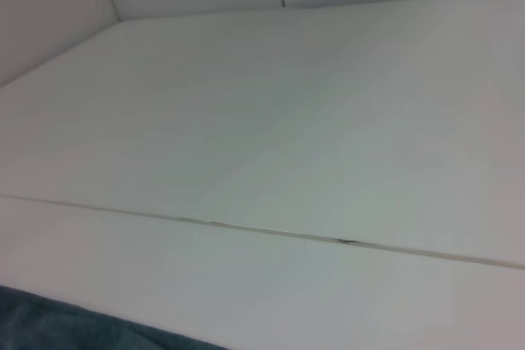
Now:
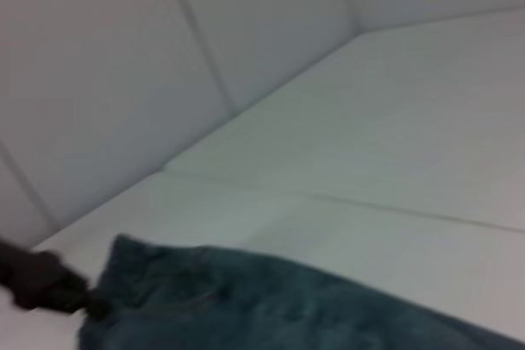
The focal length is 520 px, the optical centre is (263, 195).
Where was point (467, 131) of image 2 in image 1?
[215, 131]
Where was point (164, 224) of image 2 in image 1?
out of view
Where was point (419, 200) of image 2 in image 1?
[163, 205]
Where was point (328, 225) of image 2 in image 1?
[61, 239]
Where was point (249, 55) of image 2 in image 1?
out of view
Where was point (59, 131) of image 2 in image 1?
out of view
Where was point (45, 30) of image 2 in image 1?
out of view
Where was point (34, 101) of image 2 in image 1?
out of view
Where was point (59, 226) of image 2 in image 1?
out of view
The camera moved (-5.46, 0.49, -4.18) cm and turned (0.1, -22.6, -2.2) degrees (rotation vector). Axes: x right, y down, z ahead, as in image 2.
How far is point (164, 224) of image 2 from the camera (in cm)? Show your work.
In image 1: out of view, so can't triangulate
Depth ≈ 70.1 cm
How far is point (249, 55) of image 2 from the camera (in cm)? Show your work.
In image 1: out of view, so can't triangulate
Depth ≈ 100.3 cm
